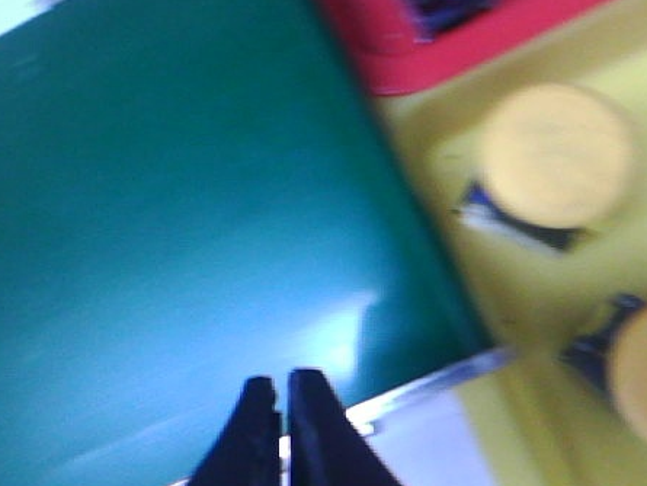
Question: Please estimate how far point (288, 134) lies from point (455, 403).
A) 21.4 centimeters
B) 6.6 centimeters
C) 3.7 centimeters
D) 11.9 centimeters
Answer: D)

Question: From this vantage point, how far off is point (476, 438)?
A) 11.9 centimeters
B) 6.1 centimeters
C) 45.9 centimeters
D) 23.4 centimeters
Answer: D)

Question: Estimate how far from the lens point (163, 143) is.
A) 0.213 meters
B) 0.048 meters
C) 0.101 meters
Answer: A)

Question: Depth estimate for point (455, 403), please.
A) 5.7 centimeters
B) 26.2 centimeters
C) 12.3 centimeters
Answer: B)

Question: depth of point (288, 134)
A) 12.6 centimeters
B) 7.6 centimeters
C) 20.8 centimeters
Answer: C)

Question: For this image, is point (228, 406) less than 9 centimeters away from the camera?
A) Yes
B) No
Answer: B)

